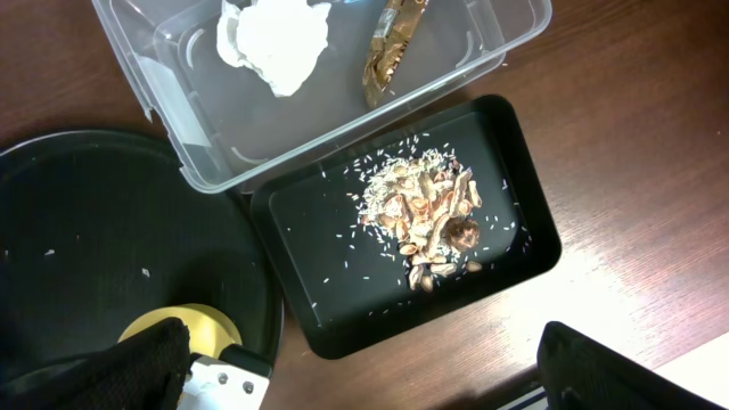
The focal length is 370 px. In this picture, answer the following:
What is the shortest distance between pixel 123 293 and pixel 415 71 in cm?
38.5

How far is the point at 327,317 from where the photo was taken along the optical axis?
1.307ft

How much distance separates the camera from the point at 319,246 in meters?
0.39

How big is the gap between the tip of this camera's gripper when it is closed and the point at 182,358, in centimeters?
4.5

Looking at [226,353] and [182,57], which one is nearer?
[226,353]

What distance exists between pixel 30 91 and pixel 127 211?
0.15 m

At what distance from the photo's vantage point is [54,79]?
373 millimetres

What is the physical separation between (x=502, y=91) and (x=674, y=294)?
30.6 cm

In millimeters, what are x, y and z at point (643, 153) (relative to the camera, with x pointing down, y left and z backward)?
(-57, -313, -407)

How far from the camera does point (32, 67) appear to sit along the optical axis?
1.218 feet

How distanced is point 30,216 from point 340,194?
0.32 metres

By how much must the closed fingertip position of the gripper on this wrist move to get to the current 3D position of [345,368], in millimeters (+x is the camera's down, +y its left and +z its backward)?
(145, 17, -310)

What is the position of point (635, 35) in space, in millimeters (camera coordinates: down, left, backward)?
(-184, -299, -399)

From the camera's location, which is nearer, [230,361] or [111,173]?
[230,361]

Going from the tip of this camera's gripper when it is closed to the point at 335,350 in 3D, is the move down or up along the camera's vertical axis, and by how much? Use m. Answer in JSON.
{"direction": "down", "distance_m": 0.114}

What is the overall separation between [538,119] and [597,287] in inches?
7.93

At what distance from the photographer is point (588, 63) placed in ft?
1.31

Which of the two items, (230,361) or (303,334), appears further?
(303,334)

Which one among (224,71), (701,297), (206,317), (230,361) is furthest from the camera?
(701,297)

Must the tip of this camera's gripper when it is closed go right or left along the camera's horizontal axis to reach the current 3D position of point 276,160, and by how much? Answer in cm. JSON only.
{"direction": "left", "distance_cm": 6.5}

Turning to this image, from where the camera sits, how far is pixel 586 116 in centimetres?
40.1

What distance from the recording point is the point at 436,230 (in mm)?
389

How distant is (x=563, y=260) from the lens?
40.9 cm

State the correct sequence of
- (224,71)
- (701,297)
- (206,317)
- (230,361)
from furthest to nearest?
(701,297), (224,71), (206,317), (230,361)

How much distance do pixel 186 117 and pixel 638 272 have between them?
50.2 centimetres

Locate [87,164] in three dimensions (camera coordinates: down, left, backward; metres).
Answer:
(-0.041, 0.280, -0.374)

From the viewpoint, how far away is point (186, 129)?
0.31 meters
